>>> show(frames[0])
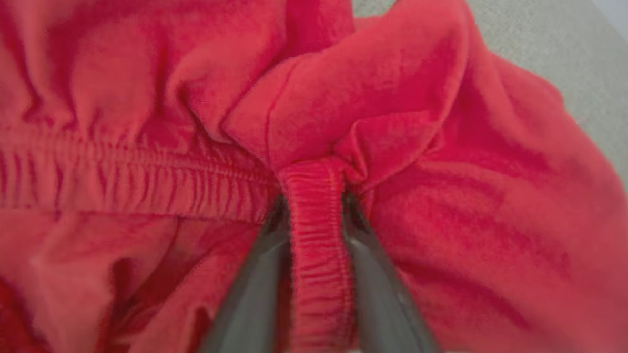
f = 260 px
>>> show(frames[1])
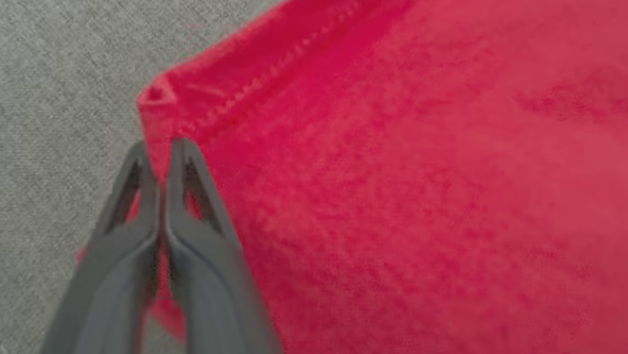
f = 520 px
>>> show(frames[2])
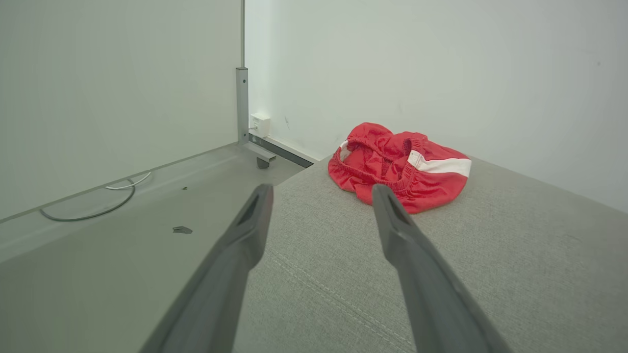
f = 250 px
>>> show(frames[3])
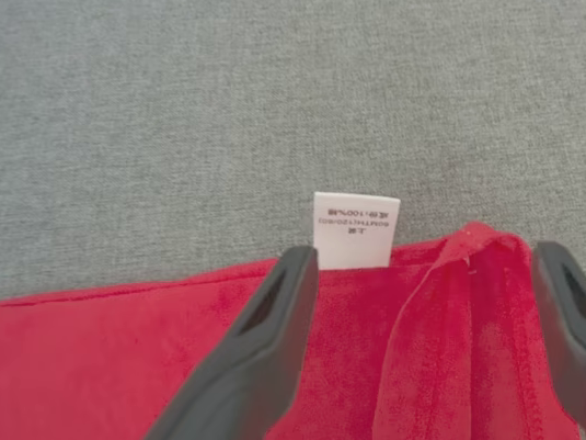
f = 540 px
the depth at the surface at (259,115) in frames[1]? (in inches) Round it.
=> Around 5 inches
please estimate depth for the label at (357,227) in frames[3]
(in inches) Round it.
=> Around 7 inches
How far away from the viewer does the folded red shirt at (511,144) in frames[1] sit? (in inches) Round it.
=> Around 5 inches
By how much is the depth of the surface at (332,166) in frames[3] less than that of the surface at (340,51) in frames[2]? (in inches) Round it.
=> 24 inches
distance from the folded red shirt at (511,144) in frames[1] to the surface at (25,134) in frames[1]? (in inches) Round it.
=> Around 5 inches
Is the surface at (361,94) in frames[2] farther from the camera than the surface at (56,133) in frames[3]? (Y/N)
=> Y
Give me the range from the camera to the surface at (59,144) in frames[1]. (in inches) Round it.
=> Around 5 inches
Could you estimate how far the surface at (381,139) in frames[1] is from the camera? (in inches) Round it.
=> Around 5 inches
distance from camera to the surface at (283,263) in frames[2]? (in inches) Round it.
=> Around 11 inches
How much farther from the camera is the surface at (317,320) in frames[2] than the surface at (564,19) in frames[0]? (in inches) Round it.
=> 4 inches
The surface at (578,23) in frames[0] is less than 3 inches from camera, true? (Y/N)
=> N
